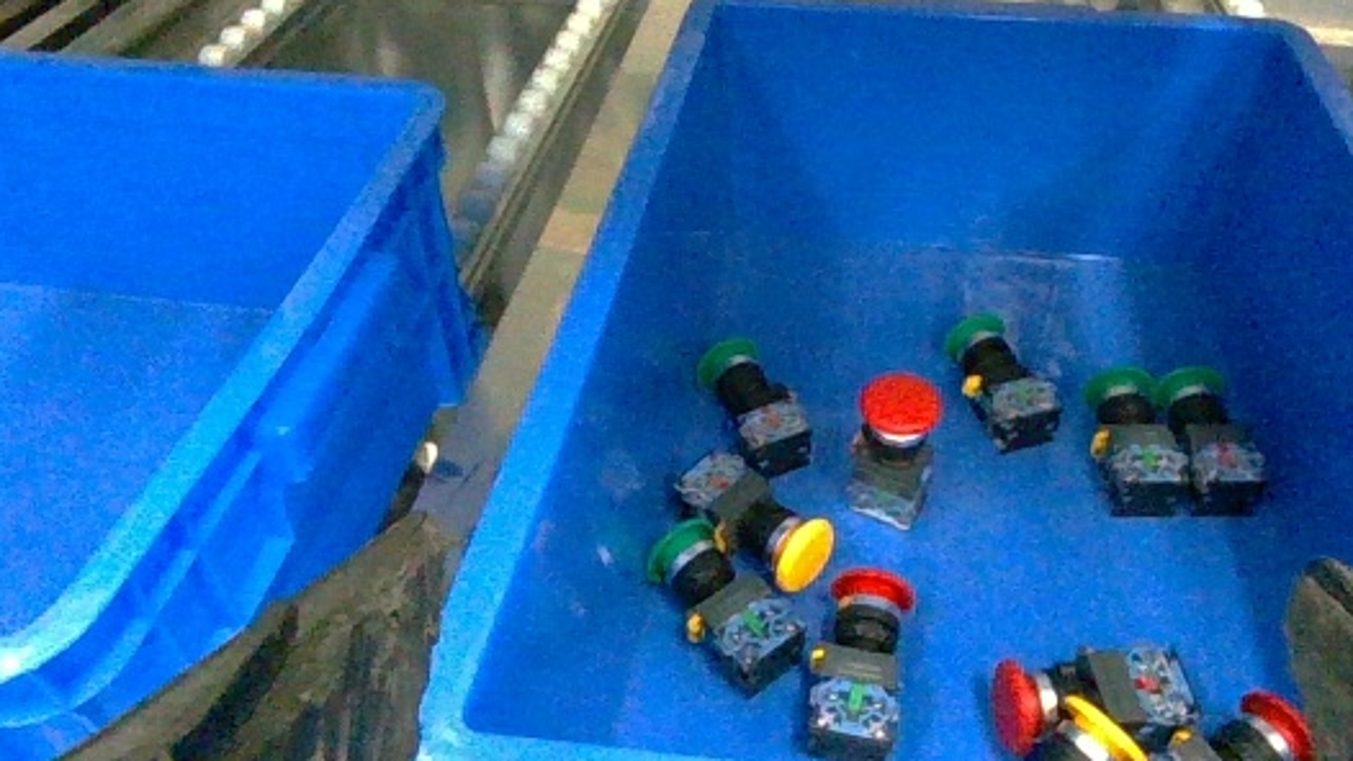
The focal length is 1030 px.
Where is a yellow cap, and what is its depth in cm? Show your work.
Location: (803, 548)
Endpoints: (774, 583), (832, 525)
Span in the image = sqrt((832 - 774)^2 + (583 - 525)^2) = 82 px
Real span ≈ 3.8 cm
Depth = focal length * real span / span in the image = 1030 * 3.8 / 82 = 47.7 cm
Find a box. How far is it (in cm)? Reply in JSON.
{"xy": [104, 659], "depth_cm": 29.4}
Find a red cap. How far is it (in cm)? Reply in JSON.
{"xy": [898, 404], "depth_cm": 52.0}
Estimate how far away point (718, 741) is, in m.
0.428
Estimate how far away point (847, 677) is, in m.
0.420
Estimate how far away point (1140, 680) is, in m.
0.411
